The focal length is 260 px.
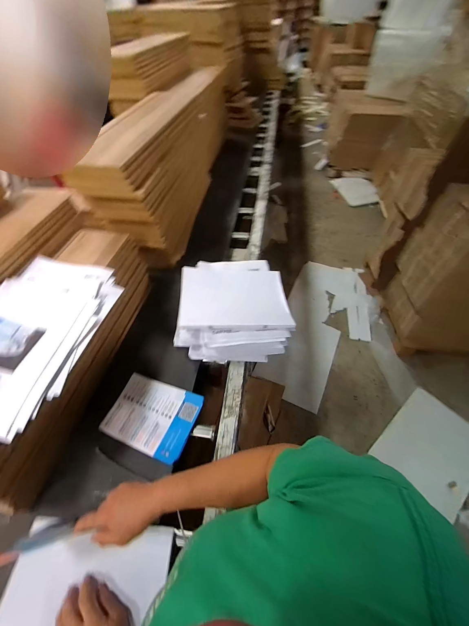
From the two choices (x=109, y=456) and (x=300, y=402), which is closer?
(x=109, y=456)

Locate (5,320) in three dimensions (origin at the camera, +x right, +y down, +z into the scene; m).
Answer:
(-0.497, 0.016, 0.555)

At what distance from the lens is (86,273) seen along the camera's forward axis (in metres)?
0.663

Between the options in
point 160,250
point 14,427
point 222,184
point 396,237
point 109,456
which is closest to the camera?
point 14,427

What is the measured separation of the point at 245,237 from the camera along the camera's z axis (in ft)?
3.751

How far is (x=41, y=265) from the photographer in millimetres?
674

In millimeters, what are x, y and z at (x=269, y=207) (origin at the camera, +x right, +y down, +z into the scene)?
(349, -1042, 2523)

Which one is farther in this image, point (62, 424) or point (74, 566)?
point (62, 424)

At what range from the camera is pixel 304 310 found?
2054 mm

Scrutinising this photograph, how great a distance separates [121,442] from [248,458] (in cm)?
35.4

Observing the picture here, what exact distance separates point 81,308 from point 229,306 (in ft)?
1.250

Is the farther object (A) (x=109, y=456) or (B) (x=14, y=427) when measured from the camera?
(A) (x=109, y=456)

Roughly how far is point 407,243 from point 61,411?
6.002ft

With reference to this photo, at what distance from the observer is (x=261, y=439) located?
0.891m

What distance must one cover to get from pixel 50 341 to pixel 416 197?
1838mm

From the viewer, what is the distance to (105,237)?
76.8 cm

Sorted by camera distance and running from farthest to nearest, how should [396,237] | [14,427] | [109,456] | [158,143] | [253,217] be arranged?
[396,237], [253,217], [158,143], [109,456], [14,427]

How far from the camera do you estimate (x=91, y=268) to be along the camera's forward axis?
681mm

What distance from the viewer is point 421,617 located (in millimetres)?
127

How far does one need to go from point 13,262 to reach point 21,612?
692 millimetres

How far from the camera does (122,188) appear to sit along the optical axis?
655 mm

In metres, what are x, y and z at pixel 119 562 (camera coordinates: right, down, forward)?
(-0.211, 0.459, 0.469)

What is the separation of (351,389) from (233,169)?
57.69 inches
